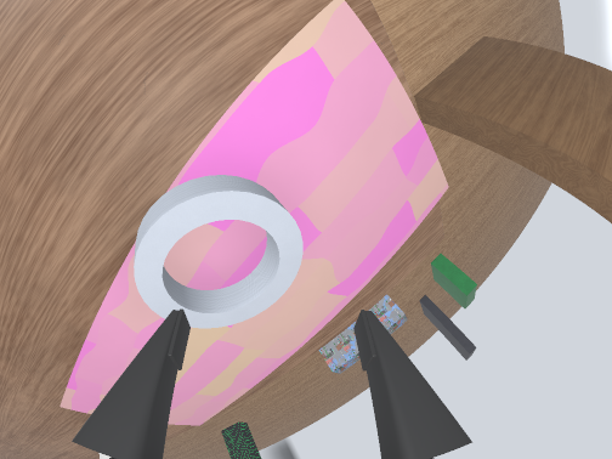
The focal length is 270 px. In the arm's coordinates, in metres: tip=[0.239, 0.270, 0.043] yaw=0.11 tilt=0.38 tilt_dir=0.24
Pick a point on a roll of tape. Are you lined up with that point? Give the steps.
Roll of tape: pixel (200, 209)
Where the gripper would land: (224, 220)
Error right in the picture ≈ -0.016 m
Error up in the picture ≈ 0.025 m
Picture right, in the arm's axes = (cos(yaw), sin(yaw)) = (cos(0.11), sin(0.11)) = (0.994, 0.110)
Picture up, in the arm's axes = (-sin(yaw), cos(yaw)) = (-0.110, 0.994)
Move = error right × picture right + error up × picture up = -0.016 × (0.994, 0.110) + 0.025 × (-0.110, 0.994) = (-0.019, 0.023) m
Target = tip + move = (0.239, 0.270) + (-0.019, 0.023) = (0.220, 0.293) m
Distance to move = √((-0.019)² + 0.023²) = 0.030 m
Lined up (within 0.02 m)? 0.030 ≥ 0.02, so no
